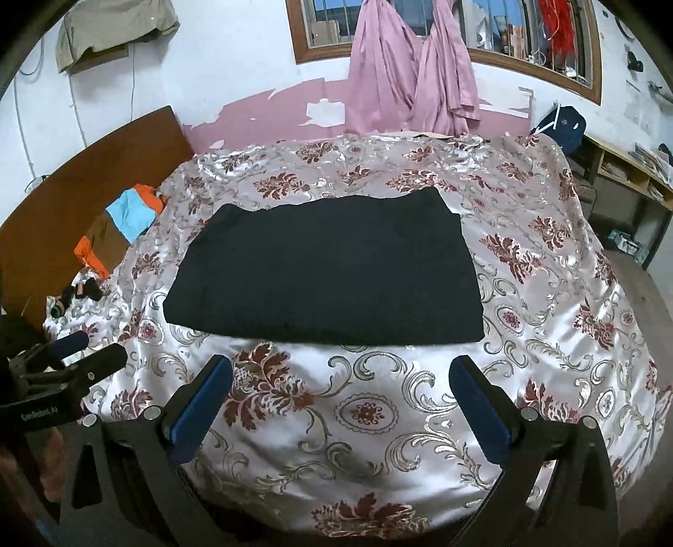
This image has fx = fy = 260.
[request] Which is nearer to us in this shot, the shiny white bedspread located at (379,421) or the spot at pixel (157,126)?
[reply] the shiny white bedspread located at (379,421)
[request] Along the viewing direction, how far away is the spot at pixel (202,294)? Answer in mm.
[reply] 398 mm
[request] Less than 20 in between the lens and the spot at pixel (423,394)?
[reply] yes
